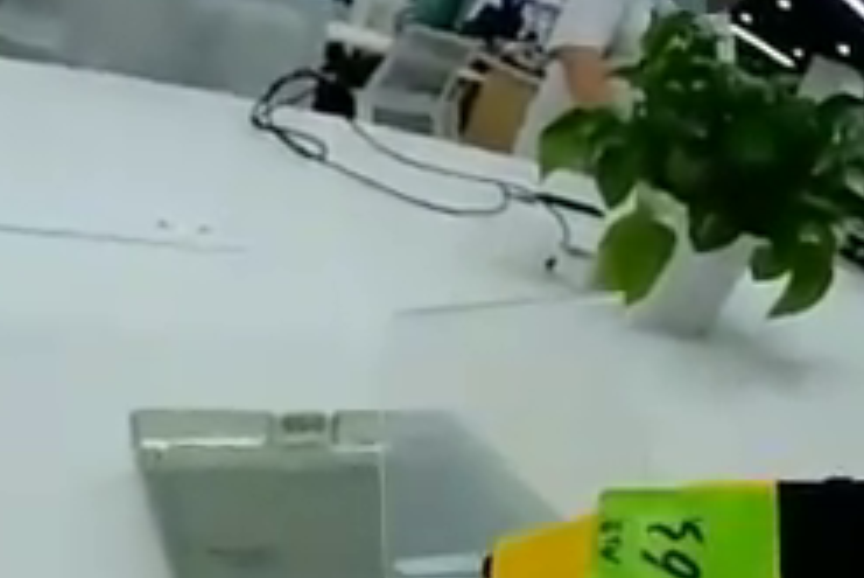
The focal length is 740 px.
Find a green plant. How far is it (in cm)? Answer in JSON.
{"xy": [781, 169], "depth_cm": 64.2}
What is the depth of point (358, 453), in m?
0.327
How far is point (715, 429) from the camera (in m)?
0.572
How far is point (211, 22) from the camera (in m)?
1.002
